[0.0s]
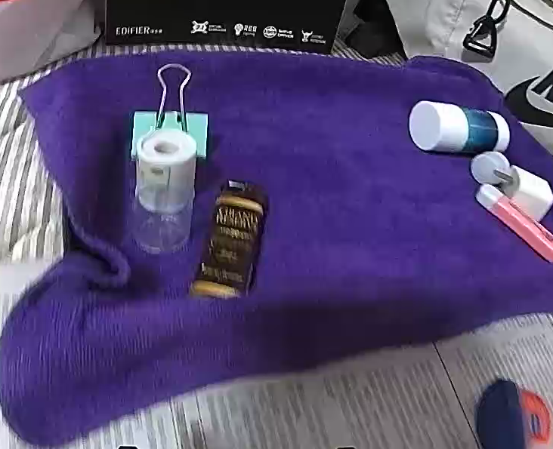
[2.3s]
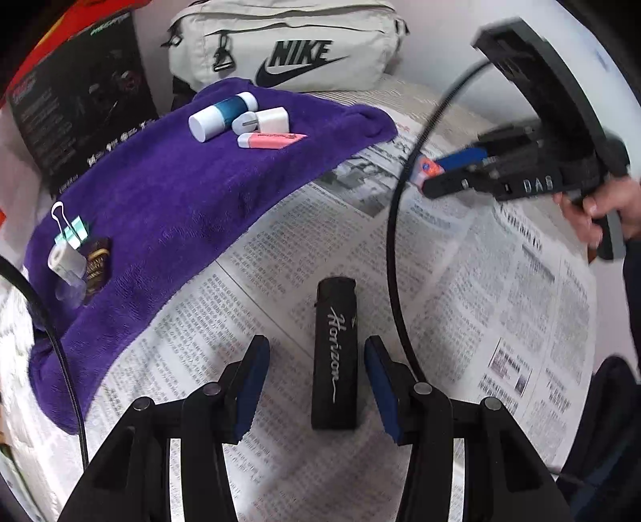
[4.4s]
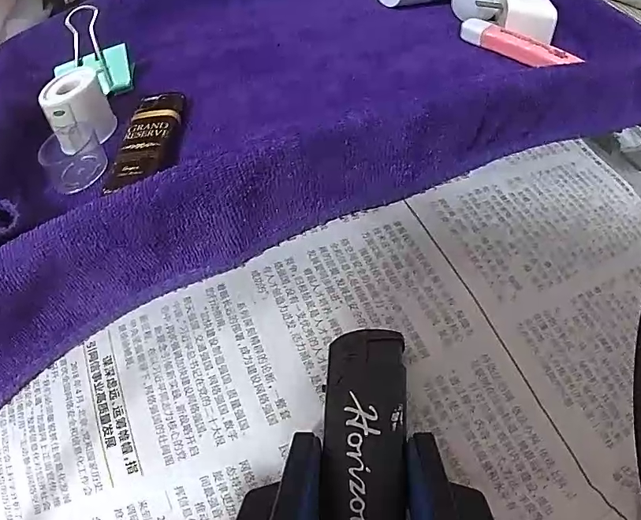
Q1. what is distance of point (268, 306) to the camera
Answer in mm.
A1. Around 150 millimetres

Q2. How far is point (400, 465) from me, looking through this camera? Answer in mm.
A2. Around 107 millimetres

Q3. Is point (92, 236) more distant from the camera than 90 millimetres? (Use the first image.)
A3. Yep

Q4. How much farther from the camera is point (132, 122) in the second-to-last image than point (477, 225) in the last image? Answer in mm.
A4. 70 millimetres

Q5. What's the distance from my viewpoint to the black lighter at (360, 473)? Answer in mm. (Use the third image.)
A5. Around 106 millimetres

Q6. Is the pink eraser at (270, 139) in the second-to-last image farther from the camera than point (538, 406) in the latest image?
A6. Yep

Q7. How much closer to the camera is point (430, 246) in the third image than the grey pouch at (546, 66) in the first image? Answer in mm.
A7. 190 millimetres

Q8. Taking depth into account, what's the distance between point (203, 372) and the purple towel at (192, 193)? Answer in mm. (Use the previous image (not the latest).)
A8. Around 142 millimetres

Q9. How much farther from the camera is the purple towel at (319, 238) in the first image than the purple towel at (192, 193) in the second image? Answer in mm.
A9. 52 millimetres

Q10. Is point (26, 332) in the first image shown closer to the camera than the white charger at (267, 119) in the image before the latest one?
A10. Yep

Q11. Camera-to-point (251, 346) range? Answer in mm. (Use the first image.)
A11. Around 160 millimetres

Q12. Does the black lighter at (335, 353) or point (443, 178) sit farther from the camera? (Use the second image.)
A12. Point (443, 178)

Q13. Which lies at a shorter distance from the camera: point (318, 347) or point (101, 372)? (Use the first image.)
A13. Point (101, 372)

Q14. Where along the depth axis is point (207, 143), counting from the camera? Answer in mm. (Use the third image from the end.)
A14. Around 271 millimetres

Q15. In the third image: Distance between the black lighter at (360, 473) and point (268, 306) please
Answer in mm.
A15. Around 62 millimetres

